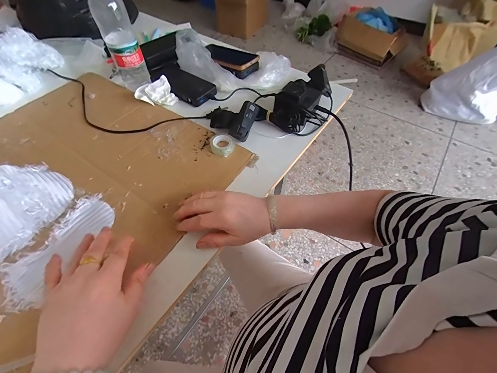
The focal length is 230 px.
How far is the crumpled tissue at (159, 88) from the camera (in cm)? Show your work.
Endpoints: (135, 97), (167, 80)
Actual size ≈ 8.2 cm
Size in pixels = sqrt((167 - 135)^2 + (97 - 80)^2) = 36 px
Distance from the camera = focal length * actual size / size in pixels = 230 * 8.2 / 36 = 52.4 cm
